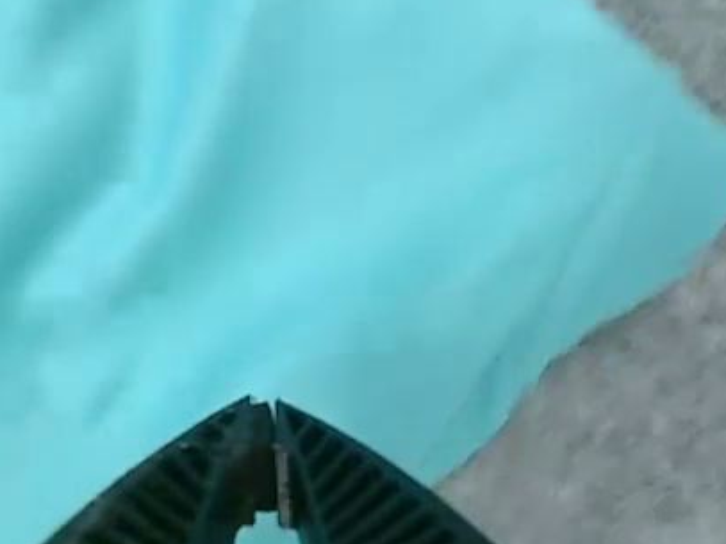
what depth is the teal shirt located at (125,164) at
From the viewpoint of this photo, the teal shirt located at (125,164) is 160 mm away.
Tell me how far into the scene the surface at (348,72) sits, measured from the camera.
The surface at (348,72) sits 166 mm from the camera.
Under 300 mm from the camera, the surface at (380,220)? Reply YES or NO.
YES
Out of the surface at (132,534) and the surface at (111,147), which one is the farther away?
Of the surface at (132,534) and the surface at (111,147), the camera is farther from the surface at (111,147).
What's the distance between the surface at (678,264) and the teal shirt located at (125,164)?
The segment joining the surface at (678,264) and the teal shirt located at (125,164) has a length of 128 mm.
